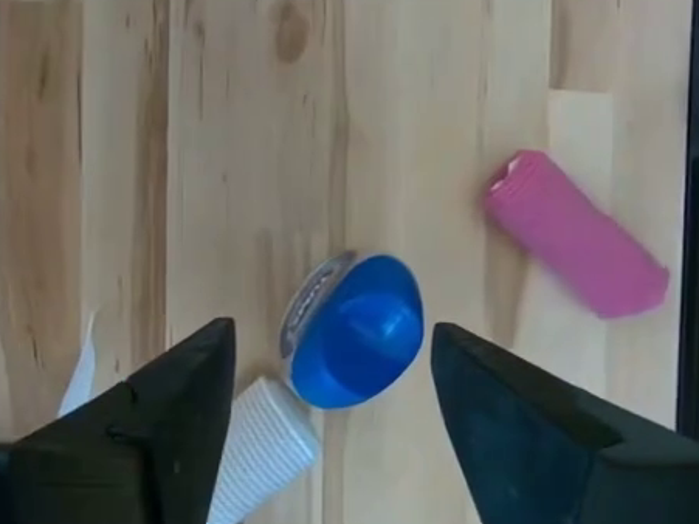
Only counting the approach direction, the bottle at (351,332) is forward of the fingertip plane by 3.0 in.
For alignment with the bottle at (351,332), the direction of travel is right.
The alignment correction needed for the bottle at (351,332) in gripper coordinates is 0.4 in right and 1.4 in down.
